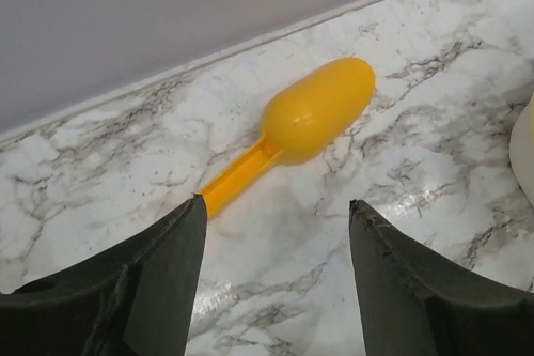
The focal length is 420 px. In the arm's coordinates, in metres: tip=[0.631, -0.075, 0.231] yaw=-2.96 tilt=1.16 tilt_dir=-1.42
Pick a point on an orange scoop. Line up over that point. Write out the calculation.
Orange scoop: at (307, 114)
Going straight down, the gripper lands at: (273, 248)
Error right in the image ≈ 0.025 m
Error up in the image ≈ 0.099 m
Image right, in the arm's axes = (cos(yaw), sin(yaw)) = (cos(-2.96), sin(-2.96)) = (-0.984, -0.181)
Image up, in the arm's axes = (-sin(yaw), cos(yaw)) = (0.181, -0.984)
Move = error right × image right + error up × image up = 0.025 × (-0.984, -0.181) + 0.099 × (0.181, -0.984) = (-0.007, -0.102) m
Goal = tip + move = (0.631, -0.075) + (-0.007, -0.102) = (0.624, -0.177) m
Length of the move = √((-0.007)² + (-0.102)²) = 0.102 m
Lined up already (within 0.02 m)? 0.102 ≥ 0.02, so no
